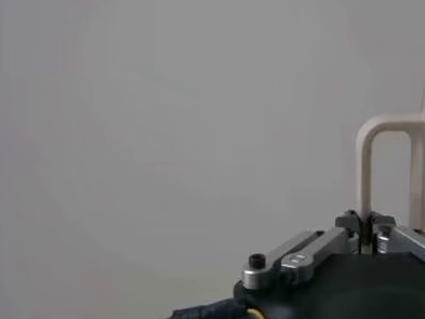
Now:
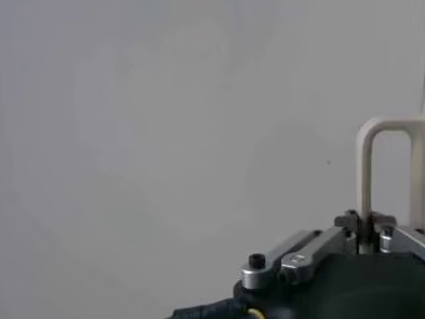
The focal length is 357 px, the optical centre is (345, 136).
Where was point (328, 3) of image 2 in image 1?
out of view
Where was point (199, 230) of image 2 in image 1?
[265, 44]
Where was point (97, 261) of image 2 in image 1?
[163, 71]
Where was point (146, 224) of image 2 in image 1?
[213, 33]
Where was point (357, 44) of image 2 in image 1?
out of view
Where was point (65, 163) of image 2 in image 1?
out of view
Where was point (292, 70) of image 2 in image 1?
out of view
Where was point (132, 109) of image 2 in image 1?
out of view
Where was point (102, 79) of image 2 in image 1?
out of view
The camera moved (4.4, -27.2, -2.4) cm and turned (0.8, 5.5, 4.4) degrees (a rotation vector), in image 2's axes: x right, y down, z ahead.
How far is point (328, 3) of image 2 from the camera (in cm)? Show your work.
In image 1: out of view, so can't triangulate
Estimated depth: about 49.6 cm
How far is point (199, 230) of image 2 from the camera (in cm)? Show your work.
In image 1: (265, 44)
Lens distortion: small
With the camera's turn undone = (265, 44) rotated by (-0.8, -5.5, -4.4) degrees = (222, 55)
Shift in y = 55 - 230 = -175 px
Pixels from centre = 55 - 136 = -81 px
Depth = (focal length * move down - pixels from centre * move ahead) / shift = (357 * (-27.2) - (-81) * (-2.4)) / (-175) = (-9710.4 - 194.4) / (-175) = -9904.8 / (-175) = 56.6 cm
